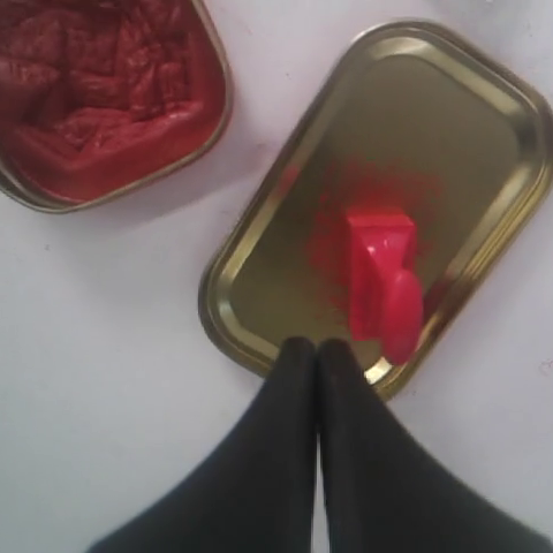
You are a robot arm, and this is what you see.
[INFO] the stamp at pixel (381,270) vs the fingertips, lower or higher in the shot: Higher
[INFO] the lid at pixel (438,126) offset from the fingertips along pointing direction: 99 mm
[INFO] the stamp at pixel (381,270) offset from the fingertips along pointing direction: 50 mm
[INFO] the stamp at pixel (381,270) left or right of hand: Right
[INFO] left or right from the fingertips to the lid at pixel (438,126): Right
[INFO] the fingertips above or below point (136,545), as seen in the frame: Above
